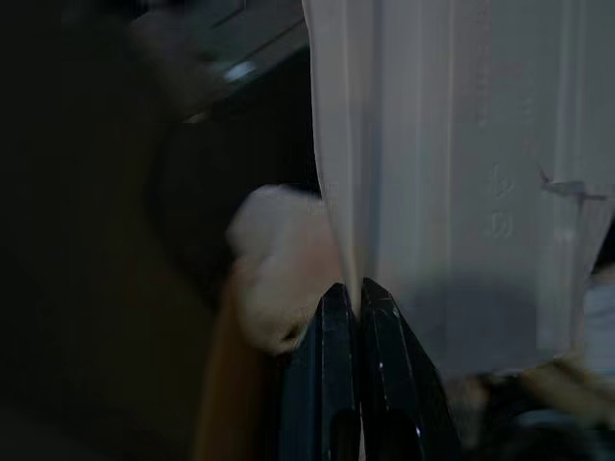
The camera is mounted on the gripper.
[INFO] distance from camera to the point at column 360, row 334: 8.9cm.
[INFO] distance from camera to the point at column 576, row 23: 13.9cm.
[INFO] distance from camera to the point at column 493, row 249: 14.1cm.
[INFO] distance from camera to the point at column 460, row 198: 13.6cm.
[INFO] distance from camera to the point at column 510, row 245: 14.4cm.
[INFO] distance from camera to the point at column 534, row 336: 14.9cm.
